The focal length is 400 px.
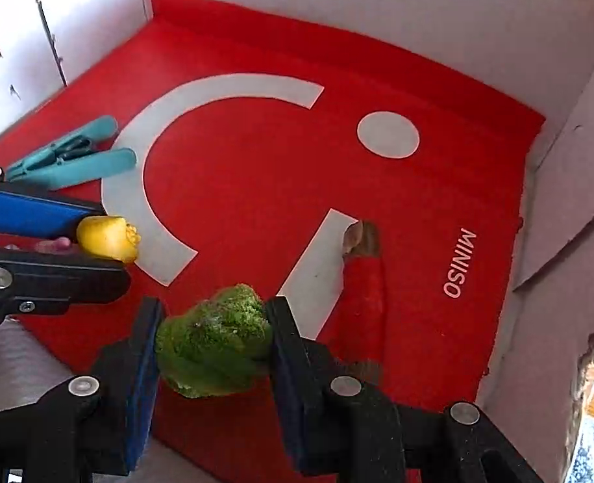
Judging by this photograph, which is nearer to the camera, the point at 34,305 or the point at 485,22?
the point at 34,305

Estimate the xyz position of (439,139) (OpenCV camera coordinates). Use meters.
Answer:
(0.075, -0.050, 0.192)

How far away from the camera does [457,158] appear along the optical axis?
0.187m

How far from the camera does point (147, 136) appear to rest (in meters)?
0.181

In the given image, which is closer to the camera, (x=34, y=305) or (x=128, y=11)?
(x=34, y=305)

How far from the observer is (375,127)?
195 millimetres

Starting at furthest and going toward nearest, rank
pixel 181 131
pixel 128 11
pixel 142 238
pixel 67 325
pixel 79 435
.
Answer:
pixel 128 11 → pixel 181 131 → pixel 142 238 → pixel 67 325 → pixel 79 435

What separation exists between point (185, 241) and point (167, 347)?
62mm

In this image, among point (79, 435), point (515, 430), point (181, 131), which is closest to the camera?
point (79, 435)

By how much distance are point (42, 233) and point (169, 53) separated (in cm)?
14.5

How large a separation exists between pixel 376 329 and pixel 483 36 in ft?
0.476

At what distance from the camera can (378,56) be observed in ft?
0.644

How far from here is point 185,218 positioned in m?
0.159

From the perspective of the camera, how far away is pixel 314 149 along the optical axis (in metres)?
0.185

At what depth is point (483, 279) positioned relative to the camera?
0.155m

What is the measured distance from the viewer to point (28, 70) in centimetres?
17.1

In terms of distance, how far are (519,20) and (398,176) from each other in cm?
9.8

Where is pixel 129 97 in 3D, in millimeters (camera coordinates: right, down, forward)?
(-90, -79, 196)

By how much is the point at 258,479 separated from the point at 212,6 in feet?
0.795

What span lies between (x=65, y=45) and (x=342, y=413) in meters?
0.233

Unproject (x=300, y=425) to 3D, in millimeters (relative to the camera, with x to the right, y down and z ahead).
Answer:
(2, 36, 74)

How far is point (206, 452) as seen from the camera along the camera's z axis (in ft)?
0.372

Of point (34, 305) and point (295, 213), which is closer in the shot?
point (34, 305)
